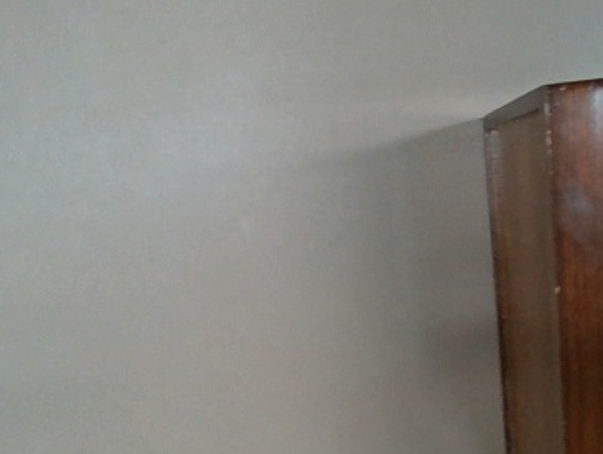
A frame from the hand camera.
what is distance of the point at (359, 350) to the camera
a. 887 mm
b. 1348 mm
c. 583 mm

c

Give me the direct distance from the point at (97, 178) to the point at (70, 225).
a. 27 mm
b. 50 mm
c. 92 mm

b

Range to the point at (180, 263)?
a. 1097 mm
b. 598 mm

b

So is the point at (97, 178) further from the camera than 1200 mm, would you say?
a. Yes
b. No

b

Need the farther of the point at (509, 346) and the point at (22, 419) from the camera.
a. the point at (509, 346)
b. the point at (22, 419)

b

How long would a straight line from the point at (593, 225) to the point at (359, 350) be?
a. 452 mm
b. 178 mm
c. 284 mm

c

